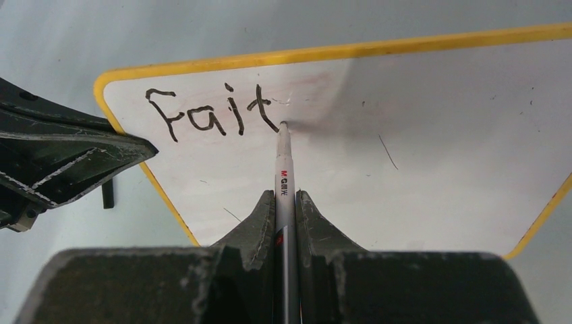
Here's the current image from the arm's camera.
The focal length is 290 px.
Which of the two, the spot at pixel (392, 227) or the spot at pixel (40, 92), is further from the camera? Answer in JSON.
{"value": "spot at pixel (40, 92)"}
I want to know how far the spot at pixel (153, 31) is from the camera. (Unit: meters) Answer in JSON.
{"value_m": 0.380}
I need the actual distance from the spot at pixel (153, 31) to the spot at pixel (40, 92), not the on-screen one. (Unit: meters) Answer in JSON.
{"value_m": 0.187}
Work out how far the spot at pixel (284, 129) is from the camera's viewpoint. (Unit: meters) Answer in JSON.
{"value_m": 0.175}
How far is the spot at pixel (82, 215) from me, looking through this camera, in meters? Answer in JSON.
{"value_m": 0.365}
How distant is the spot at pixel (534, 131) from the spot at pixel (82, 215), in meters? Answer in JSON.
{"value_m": 0.458}
